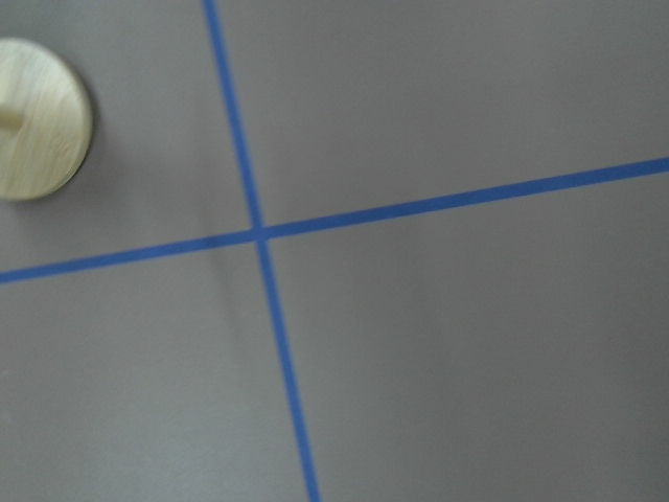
Prompt: What's the camera depth reading for point column 580, row 316?
Response: 35.9cm

Prompt: Find the depth of point column 328, row 290.
Response: 38.0cm

Prompt: How far into the scene is point column 174, row 59, counting from the camera?
Response: 37.4cm

Prompt: How far apart are point column 587, row 418 and point column 151, row 142 in real space, point to point?
Response: 39.8cm

